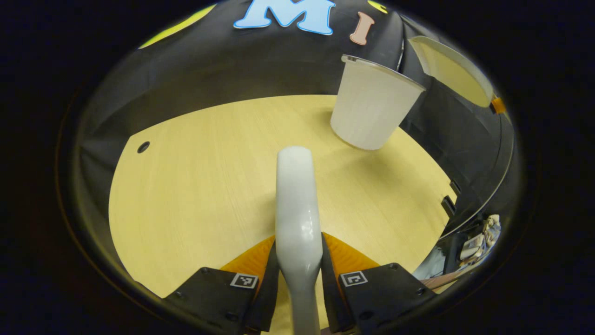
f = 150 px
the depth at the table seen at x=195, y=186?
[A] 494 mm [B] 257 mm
[B] 257 mm
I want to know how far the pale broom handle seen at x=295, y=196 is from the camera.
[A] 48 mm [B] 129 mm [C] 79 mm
[B] 129 mm
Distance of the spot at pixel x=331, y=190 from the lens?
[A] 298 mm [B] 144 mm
[A] 298 mm
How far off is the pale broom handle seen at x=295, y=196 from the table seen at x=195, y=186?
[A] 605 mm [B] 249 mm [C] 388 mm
[B] 249 mm
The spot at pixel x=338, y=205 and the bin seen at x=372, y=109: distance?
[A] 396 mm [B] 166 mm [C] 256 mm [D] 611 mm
[C] 256 mm
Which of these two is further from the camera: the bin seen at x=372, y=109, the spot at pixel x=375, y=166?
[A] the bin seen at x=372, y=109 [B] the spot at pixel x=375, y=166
[B] the spot at pixel x=375, y=166
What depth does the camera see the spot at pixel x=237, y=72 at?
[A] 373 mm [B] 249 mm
[A] 373 mm
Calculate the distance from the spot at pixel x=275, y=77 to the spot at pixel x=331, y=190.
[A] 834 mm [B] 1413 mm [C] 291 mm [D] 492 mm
[D] 492 mm
